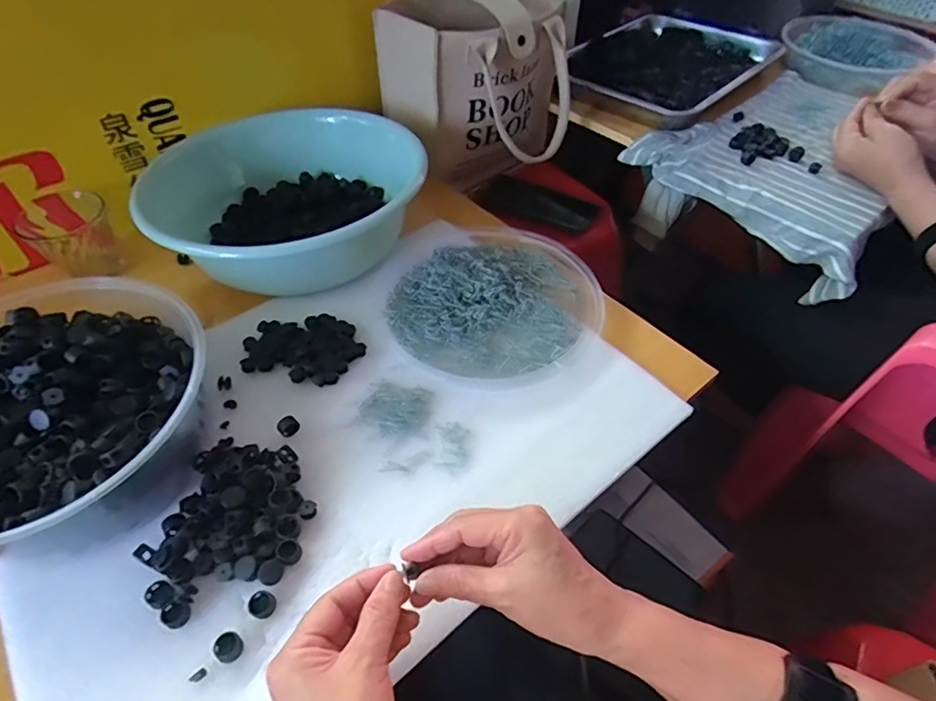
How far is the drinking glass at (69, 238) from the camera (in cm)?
63.7
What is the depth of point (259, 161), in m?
0.582
